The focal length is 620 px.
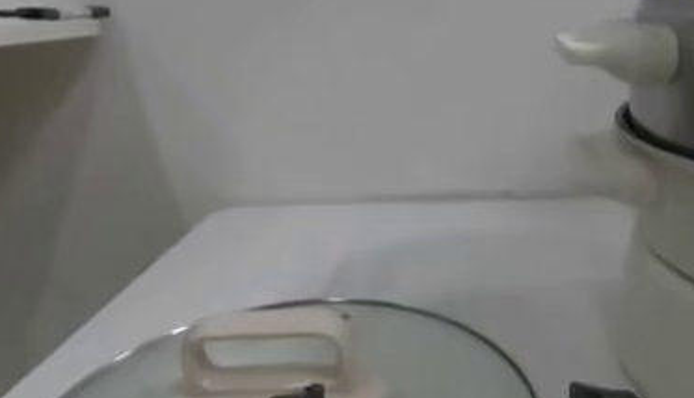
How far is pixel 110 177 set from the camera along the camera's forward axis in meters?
0.761

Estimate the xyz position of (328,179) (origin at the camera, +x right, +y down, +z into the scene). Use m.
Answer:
(-0.019, -0.021, 0.709)

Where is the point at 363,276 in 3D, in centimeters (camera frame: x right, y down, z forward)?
(1.5, 6.5, 51.4)

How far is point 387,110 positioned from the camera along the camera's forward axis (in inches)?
26.46

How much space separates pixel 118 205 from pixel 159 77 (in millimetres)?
168

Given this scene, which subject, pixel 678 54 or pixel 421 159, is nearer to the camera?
pixel 678 54

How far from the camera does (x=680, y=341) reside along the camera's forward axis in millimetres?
266

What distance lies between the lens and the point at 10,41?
1.879 ft

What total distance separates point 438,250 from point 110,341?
276 mm

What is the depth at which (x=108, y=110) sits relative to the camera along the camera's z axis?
2.408 ft

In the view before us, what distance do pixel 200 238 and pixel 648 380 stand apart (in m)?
0.461

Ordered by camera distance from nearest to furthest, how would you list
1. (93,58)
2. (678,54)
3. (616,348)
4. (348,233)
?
1. (678,54)
2. (616,348)
3. (348,233)
4. (93,58)

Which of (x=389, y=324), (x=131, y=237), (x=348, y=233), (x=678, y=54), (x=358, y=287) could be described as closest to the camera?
(x=678, y=54)

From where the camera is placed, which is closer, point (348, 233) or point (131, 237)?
point (348, 233)

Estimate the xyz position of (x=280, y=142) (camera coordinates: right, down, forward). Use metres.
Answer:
(-0.072, -0.062, 0.708)

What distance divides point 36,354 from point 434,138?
2.040 feet

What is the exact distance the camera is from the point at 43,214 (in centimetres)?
79.3

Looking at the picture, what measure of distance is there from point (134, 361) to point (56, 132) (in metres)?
0.426

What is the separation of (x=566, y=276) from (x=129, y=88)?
20.32 inches

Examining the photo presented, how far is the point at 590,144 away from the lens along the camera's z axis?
1.057 feet

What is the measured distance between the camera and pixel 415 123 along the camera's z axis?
67.0 cm

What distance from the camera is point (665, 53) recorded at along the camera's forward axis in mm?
247

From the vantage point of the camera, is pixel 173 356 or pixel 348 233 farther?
pixel 348 233
